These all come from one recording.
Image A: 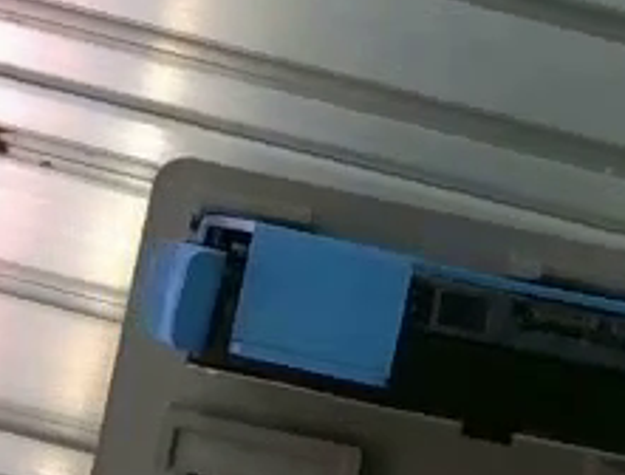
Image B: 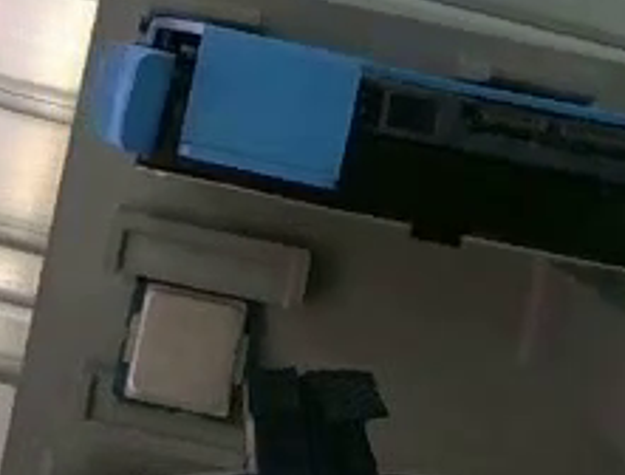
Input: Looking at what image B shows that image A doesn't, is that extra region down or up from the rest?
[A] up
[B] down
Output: [B]
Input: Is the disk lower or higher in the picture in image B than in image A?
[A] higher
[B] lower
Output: [A]
